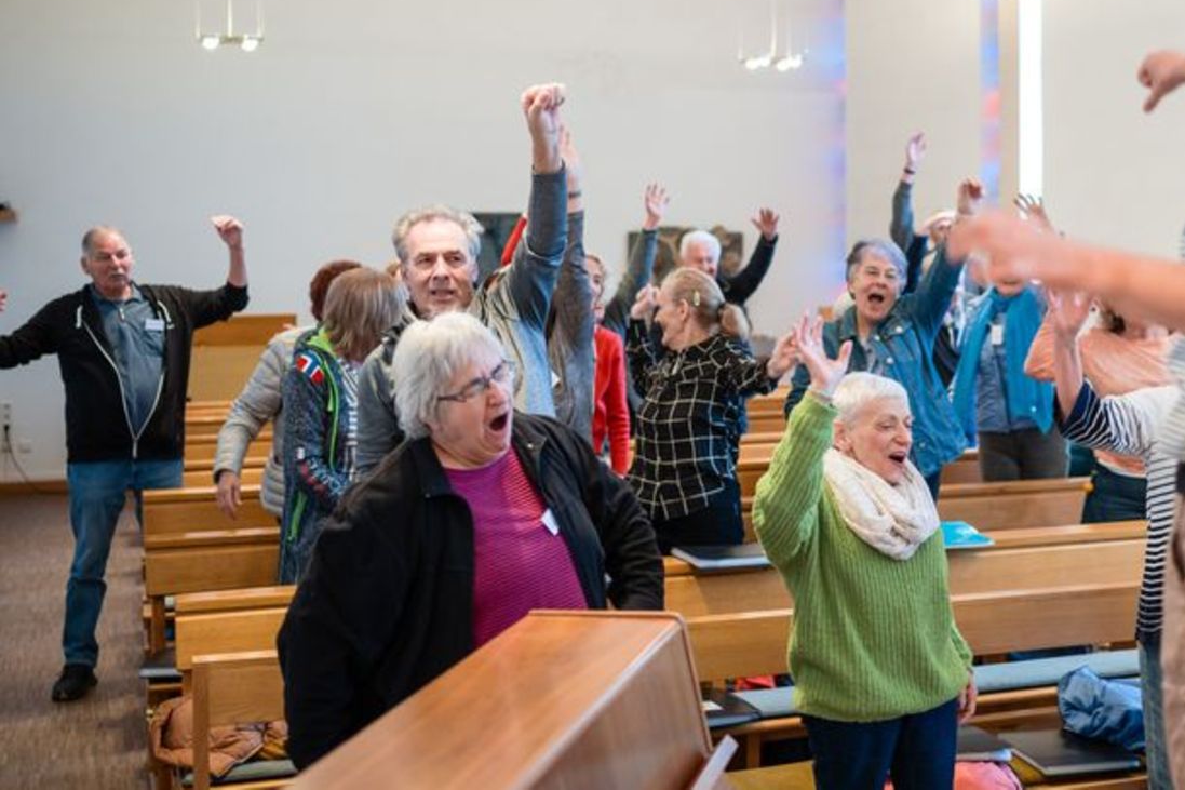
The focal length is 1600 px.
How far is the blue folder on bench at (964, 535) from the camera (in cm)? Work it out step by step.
Endpoints: (943, 540), (993, 539)
True size ≈ 14.4 cm
Size in pixels = √((993 − 943)² + (540 − 539)²) = 50 px
Depth = focal length × true size / size in pixels = 1600 × 14.4 / 50 = 460.8 cm
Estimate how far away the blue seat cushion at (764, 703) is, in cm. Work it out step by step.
Endpoints: (733, 695), (794, 689)
True size ≈ 16.8 cm
Size in pixels = √((794 − 733)² + (695 − 689)²) = 61 px
Depth = focal length × true size / size in pixels = 1600 × 16.8 / 61 = 440.7 cm
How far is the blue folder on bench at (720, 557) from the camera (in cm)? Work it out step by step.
Endpoints: (678, 559), (766, 554)
True size ≈ 24.8 cm
Size in pixels = √((766 − 678)² + (559 − 554)²) = 88 px
Depth = focal length × true size / size in pixels = 1600 × 24.8 / 88 = 450.9 cm
